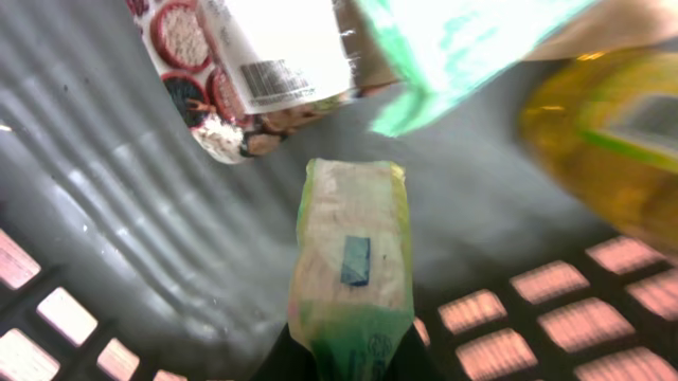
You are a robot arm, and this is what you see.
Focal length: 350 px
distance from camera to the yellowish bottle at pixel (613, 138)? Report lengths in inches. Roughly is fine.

4 inches from the camera.

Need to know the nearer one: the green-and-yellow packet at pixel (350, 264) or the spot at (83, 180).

The green-and-yellow packet at pixel (350, 264) is nearer the lens.

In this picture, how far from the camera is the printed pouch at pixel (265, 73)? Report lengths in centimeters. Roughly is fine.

It's 11 centimeters away.

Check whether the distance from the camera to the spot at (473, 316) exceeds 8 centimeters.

yes

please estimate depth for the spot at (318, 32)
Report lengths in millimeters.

It's roughly 99 millimeters from the lens.

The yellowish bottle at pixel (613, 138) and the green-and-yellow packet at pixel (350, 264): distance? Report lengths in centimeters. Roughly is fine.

10 centimeters

